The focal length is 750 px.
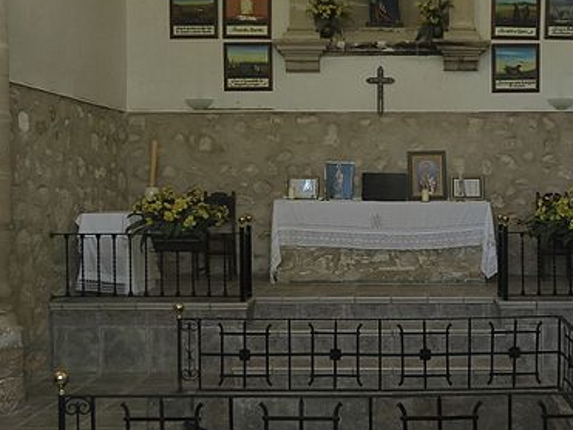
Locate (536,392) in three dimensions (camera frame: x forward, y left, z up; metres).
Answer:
(3.10, -1.07, -0.76)

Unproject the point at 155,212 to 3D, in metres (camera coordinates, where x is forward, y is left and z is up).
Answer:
(6.95, 1.15, 0.02)

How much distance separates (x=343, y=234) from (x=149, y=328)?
212 centimetres

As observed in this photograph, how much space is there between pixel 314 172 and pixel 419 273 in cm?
224

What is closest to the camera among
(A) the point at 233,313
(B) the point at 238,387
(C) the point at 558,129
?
(B) the point at 238,387

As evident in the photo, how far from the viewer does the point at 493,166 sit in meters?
8.87

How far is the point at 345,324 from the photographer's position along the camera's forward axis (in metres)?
6.19

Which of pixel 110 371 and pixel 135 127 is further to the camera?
pixel 135 127

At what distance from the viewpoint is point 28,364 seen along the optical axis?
20.8 feet

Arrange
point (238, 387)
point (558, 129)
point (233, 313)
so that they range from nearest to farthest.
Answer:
point (238, 387) → point (233, 313) → point (558, 129)

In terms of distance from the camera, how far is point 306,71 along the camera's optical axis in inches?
363

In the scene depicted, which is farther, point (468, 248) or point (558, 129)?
point (558, 129)

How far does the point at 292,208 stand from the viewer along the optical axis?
760cm

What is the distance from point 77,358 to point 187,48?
4291 millimetres

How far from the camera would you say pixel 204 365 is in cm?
597

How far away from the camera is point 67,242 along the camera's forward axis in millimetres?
6879

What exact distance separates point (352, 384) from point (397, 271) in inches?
104

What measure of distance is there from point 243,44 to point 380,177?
2.39 meters

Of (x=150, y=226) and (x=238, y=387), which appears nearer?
(x=238, y=387)

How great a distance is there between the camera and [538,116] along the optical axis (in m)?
8.79

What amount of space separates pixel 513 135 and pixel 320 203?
286cm

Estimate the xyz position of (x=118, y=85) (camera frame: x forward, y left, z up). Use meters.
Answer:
(9.08, 1.91, 1.49)

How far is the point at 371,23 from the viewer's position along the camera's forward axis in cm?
954
